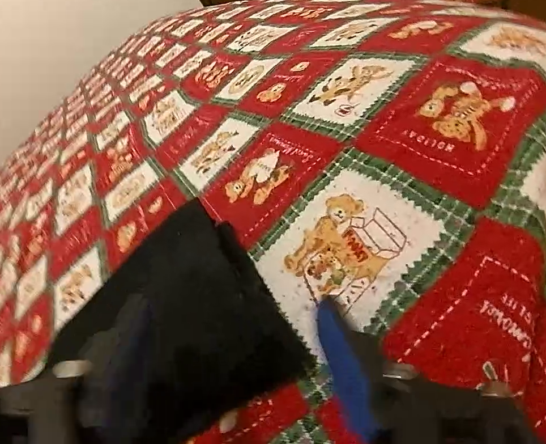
1. How far into the scene is the quilt at pixel <399, 136>, counting from the camera?
16.9 centimetres
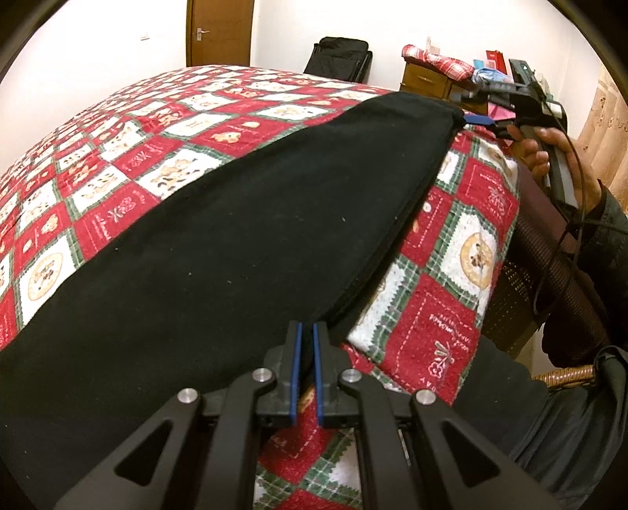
2. How far into the scene is the quilted bed at pixel <188, 130>, counting from the camera?
26.5 centimetres
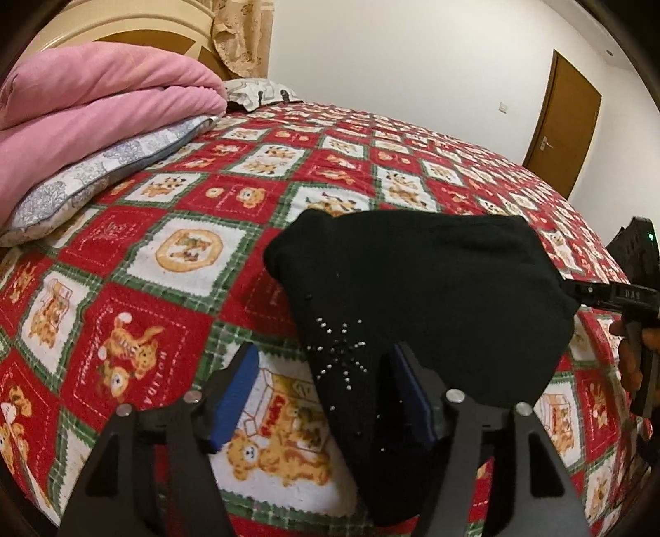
3. How far into the scene is the black pants at pixel <433, 298>, counting from the camera?
13.8 centimetres
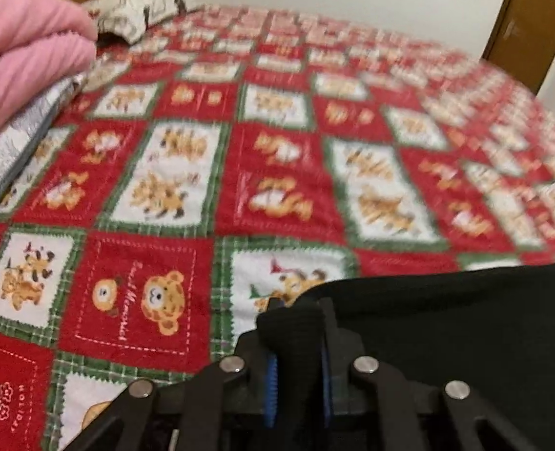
4. How far into the scene is the patterned bedspread at pixel <191, 172>, counting from the camera?
24.9 centimetres
